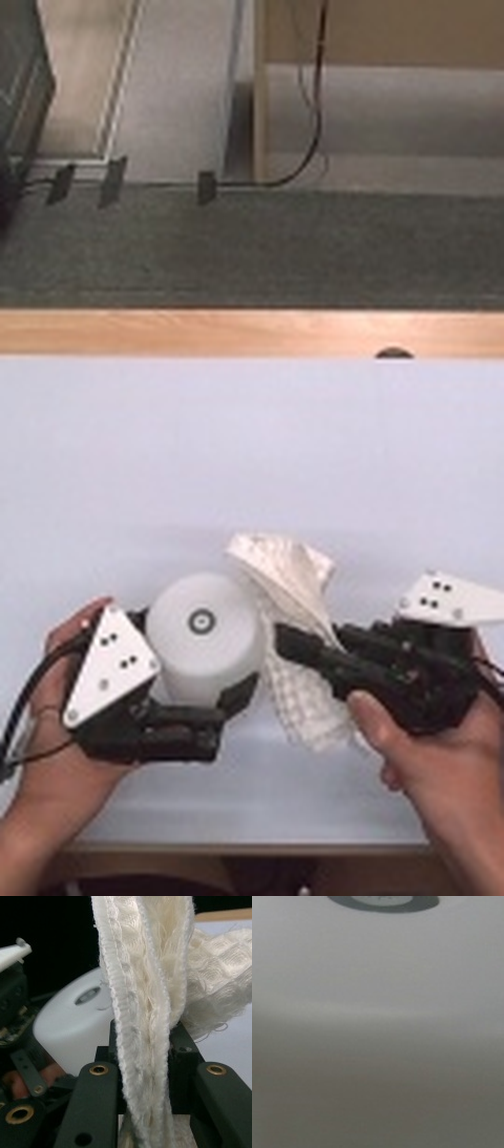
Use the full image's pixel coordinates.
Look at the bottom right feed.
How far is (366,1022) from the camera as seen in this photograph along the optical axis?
0.045 meters

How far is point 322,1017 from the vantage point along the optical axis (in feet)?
0.144

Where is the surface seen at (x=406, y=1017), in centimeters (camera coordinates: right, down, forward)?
(0.4, -0.1, 4.6)

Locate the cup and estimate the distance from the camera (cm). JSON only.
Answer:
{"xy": [397, 1035], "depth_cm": 4.5}

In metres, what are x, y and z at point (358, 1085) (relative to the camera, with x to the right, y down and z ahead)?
(-0.003, 0.009, 0.047)

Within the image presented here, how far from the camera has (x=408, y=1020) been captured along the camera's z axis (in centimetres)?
4.6

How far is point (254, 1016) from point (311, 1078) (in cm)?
1.2

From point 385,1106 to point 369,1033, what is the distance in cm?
1.2

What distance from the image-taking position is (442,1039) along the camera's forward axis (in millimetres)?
46

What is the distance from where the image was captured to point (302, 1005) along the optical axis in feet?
0.145

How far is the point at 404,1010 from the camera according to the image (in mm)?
46

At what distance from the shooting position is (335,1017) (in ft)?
0.145

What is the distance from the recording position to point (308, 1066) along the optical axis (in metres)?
0.045
